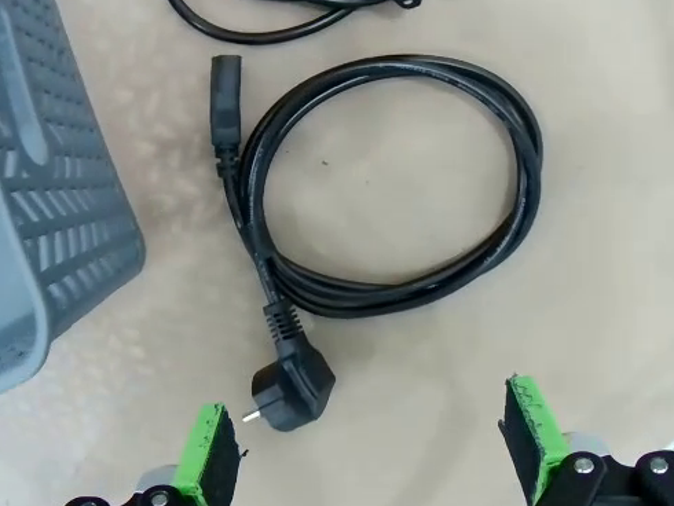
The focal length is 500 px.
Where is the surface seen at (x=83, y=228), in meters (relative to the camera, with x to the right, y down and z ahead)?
(-0.106, -0.010, 0.189)

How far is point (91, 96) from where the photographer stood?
0.810 feet

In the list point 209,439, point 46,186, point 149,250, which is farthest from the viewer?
point 149,250

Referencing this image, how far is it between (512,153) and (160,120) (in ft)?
0.626

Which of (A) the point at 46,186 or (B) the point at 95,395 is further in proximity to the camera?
(B) the point at 95,395

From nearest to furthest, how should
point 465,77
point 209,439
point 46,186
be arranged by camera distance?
point 209,439 → point 46,186 → point 465,77

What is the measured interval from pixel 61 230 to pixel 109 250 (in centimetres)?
4.4

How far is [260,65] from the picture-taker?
24.7cm

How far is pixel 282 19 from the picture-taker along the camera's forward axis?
0.243 meters

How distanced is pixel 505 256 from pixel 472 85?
92mm

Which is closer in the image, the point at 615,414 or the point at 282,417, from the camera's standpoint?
the point at 282,417

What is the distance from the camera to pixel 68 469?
284mm

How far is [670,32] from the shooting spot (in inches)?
9.59

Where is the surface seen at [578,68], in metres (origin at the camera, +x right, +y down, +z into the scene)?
(0.137, -0.106, 0.248)

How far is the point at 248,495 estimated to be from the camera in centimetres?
28.8

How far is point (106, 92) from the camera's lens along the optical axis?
0.247 metres

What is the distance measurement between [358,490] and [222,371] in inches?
4.46

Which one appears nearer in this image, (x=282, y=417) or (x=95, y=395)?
(x=282, y=417)

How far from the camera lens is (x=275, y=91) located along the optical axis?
0.818 feet

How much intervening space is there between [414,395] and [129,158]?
208mm

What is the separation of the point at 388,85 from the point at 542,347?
0.571ft

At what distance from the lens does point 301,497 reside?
0.946 feet

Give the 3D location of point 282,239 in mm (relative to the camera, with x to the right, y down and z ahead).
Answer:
(-29, -7, 262)
